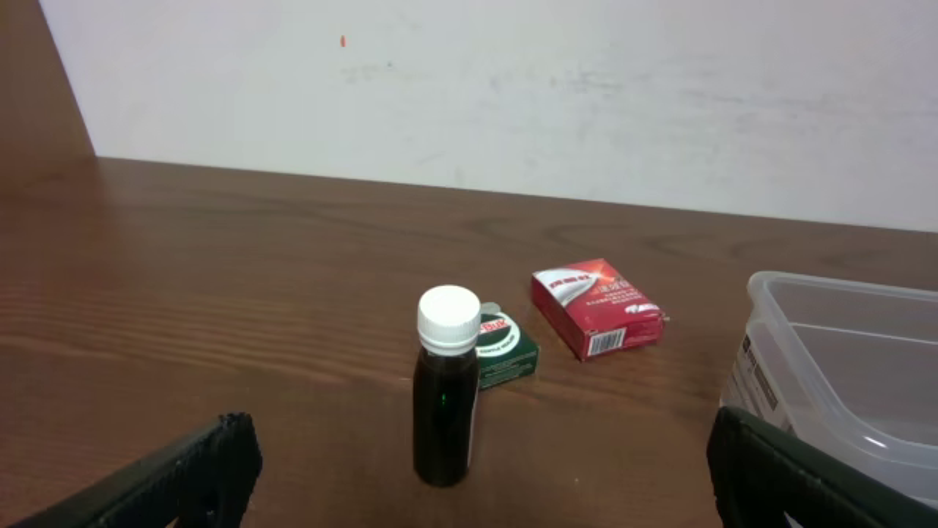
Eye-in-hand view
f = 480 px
### Output the position of the small dark bottle relative to the camera: x, y, z in cm, axes x forward, y left, z up.
21.5, 1.1, -2.0

